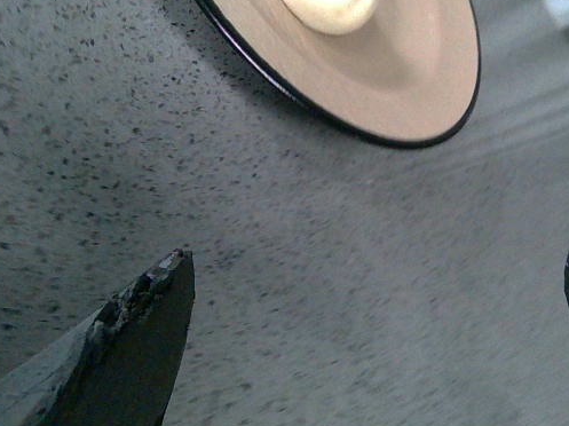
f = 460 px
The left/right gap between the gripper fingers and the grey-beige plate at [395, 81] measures 25 mm right.
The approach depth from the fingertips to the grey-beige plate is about 157 mm.
